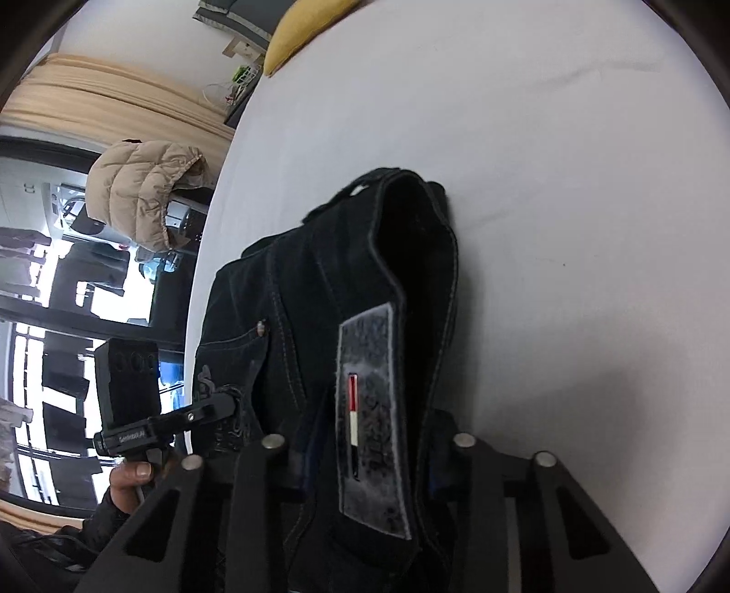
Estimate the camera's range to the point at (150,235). 39.0 inches
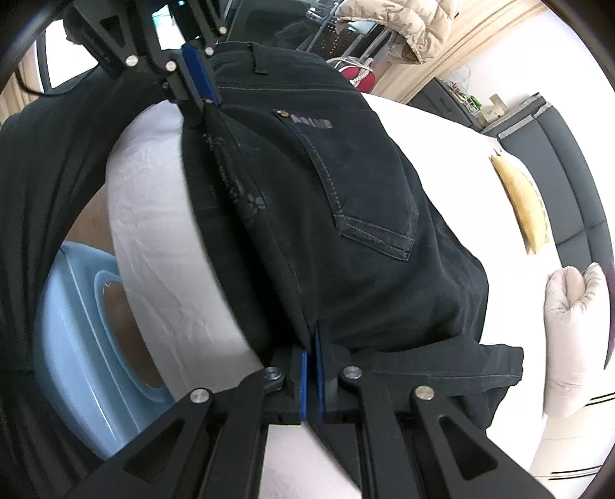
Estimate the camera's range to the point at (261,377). 3.1 inches
